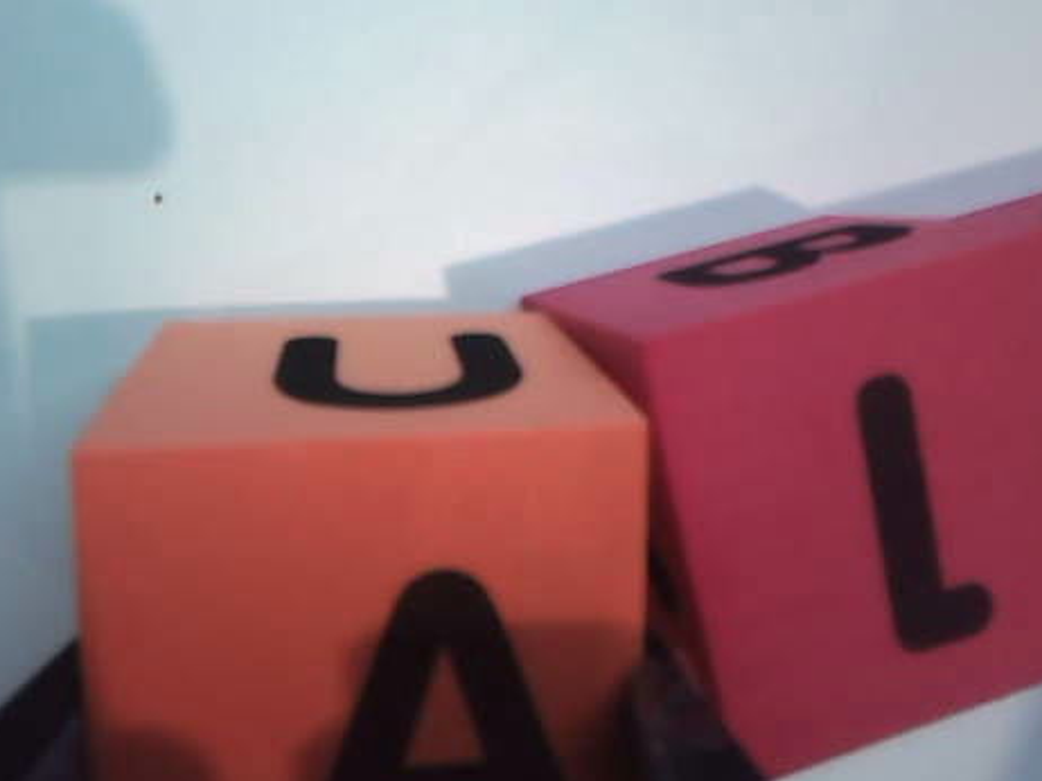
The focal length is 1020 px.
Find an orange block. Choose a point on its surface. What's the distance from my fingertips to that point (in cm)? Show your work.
Where the fingertips would meet: pixel (370, 663), depth: about 9.5 cm
Orange block: pixel (364, 531), depth: about 9.1 cm
Ahead = object depth - fingertip depth = 9.1 - 9.5 = -0.4 cm
Right of the fingertips: about 0.0 cm
Down from the fingertips: about -1.3 cm
Straight-line distance = sqrt(ahead^2 + right^2 + down^2) = sqrt((-0.4)^2 + 0.0^2 + (-1.3)^2) = 1.4 cm
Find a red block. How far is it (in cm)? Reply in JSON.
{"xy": [889, 531], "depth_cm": 11.2}
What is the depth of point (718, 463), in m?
0.11
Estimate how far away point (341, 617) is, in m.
0.09
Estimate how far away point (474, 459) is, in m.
0.09
